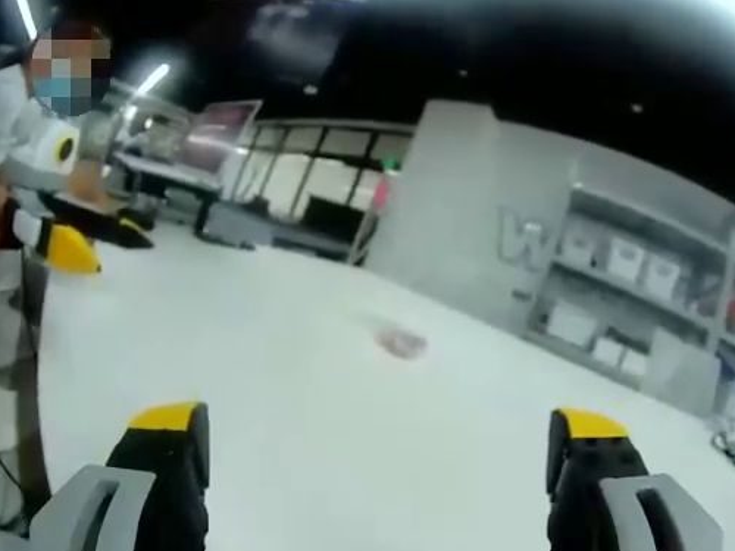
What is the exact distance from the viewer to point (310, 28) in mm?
630

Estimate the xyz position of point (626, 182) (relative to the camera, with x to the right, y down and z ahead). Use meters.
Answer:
(2.366, -0.826, 2.021)

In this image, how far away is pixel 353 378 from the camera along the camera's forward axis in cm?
30.9

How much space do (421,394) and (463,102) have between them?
3355 millimetres

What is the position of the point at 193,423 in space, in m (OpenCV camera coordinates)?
(-0.055, 0.047, 0.079)

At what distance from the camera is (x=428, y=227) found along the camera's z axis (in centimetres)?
295.9

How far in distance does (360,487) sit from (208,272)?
0.402 meters

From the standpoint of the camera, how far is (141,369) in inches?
6.67

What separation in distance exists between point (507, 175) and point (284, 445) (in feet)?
9.929

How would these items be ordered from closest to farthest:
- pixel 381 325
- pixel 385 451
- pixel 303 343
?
1. pixel 385 451
2. pixel 303 343
3. pixel 381 325

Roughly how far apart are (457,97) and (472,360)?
321.6 cm

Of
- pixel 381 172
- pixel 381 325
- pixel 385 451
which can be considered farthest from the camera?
pixel 381 172

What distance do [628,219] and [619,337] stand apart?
99.3cm

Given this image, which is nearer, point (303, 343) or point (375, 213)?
point (303, 343)

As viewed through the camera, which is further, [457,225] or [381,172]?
[381,172]

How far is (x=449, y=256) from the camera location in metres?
2.859

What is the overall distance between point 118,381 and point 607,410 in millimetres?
762

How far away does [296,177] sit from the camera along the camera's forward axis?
486.1 cm

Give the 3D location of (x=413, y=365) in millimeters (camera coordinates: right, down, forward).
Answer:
(63, 123, 415)

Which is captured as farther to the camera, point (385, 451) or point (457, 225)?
point (457, 225)

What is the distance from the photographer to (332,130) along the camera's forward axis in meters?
4.599

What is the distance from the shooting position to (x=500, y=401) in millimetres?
377

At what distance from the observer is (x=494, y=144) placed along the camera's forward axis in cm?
272.8
